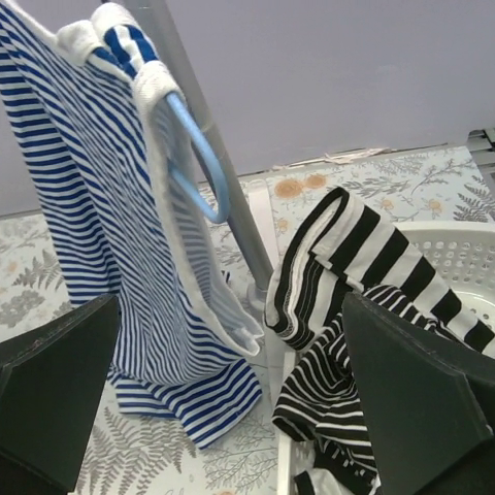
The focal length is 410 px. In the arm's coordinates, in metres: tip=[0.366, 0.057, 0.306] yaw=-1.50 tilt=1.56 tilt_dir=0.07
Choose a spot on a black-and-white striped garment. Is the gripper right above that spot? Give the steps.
Black-and-white striped garment: pixel (343, 250)
Spot straight below the gripper: (296, 447)
Error right in the image ≈ 0.063 m
Error up in the image ≈ 0.166 m
Image right, in the arm's axes = (cos(yaw), sin(yaw)) = (cos(-1.50), sin(-1.50)) = (0.071, -0.997)
Image up, in the arm's axes = (-sin(yaw), cos(yaw)) = (0.997, 0.071)
Move = error right × image right + error up × image up = 0.063 × (0.071, -0.997) + 0.166 × (0.997, 0.071) = (0.170, -0.051) m
Goal = tip + move = (0.366, 0.057) + (0.170, -0.051) = (0.536, 0.006) m
Distance to move = √(0.170² + (-0.051)²) = 0.177 m
Lined up (within 0.02 m)? 0.177 ≥ 0.02, so no
